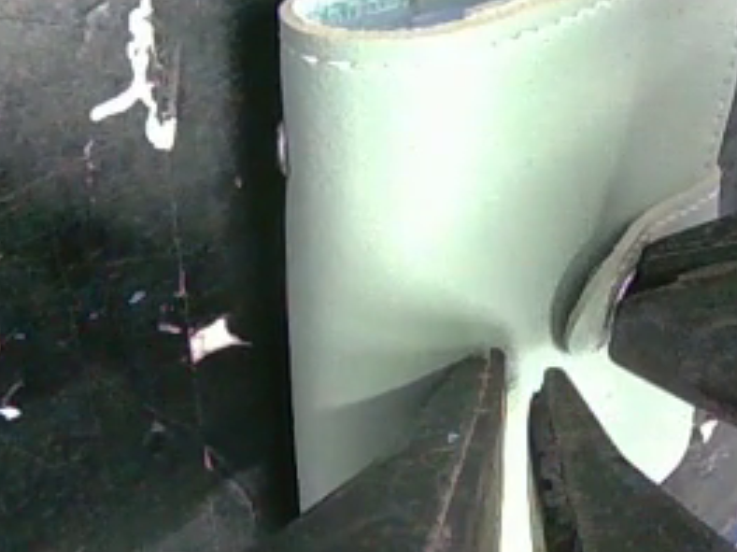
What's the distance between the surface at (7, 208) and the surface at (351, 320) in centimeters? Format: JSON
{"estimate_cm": 4.0}
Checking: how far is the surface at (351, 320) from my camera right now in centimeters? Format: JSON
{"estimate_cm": 12.9}
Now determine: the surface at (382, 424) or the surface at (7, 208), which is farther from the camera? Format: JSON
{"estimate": "surface at (382, 424)"}
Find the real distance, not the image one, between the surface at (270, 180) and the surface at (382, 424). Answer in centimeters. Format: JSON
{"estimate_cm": 3.4}
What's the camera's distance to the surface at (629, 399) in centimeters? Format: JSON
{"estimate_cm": 17.3}
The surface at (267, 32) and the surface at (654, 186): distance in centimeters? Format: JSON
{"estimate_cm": 6.1}
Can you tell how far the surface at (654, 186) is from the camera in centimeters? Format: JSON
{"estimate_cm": 14.9}
